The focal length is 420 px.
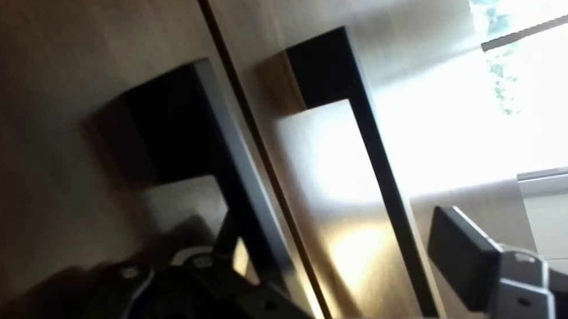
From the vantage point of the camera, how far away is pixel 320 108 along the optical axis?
240 mm

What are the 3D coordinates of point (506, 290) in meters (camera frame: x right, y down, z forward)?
(0.051, 0.030, 0.100)

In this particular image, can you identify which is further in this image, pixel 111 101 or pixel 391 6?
pixel 391 6

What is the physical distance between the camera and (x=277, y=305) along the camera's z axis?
0.091 meters

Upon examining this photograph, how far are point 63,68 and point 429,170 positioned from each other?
0.322 metres

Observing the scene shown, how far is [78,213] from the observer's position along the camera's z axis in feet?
0.383

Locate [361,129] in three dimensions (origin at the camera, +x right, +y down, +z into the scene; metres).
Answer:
(0.038, -0.015, 0.217)

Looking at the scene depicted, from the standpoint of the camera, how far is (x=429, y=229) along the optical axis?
0.512 ft

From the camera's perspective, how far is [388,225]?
11.29 inches

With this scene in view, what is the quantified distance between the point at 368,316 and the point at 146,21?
193 millimetres

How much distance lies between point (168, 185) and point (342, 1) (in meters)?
0.201

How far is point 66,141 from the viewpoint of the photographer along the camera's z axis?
4.63 inches

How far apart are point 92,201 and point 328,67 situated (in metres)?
0.135

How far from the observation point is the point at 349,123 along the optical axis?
266 mm

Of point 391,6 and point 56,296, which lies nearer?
point 56,296

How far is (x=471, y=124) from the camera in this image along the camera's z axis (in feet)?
1.751

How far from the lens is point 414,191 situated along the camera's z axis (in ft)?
1.108

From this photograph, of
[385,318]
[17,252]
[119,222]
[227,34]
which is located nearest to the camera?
[17,252]

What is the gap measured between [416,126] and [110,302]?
320 millimetres

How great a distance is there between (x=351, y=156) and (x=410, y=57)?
0.553ft

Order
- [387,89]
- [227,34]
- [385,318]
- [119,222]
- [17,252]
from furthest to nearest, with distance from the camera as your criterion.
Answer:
[387,89], [385,318], [227,34], [119,222], [17,252]

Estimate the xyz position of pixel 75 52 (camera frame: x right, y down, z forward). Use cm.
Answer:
(-6.3, -3.2, 12.5)

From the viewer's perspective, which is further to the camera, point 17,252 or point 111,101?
point 111,101
